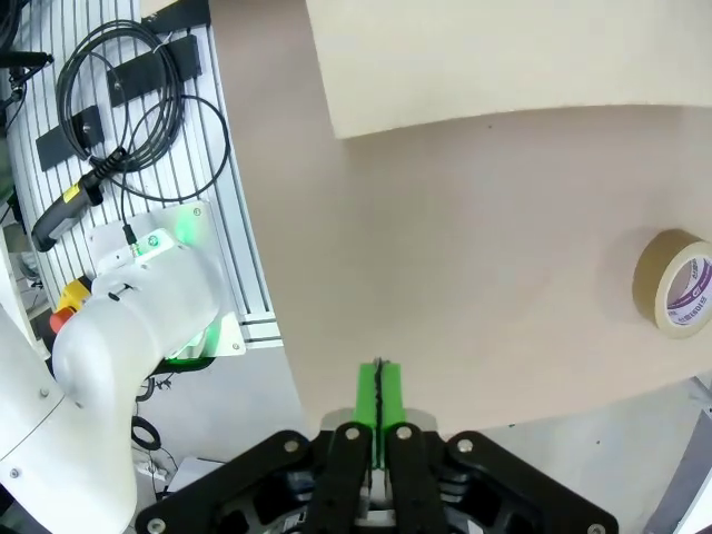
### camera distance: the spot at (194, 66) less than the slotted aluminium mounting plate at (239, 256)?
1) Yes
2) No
1

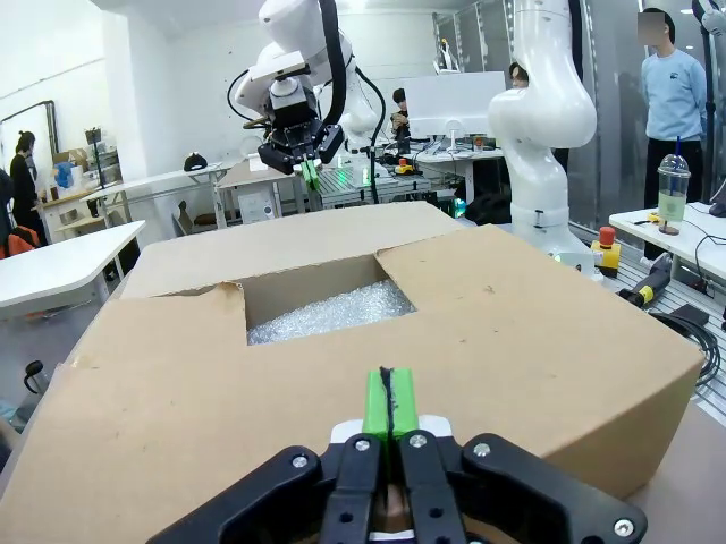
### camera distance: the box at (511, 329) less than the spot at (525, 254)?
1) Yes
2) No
1

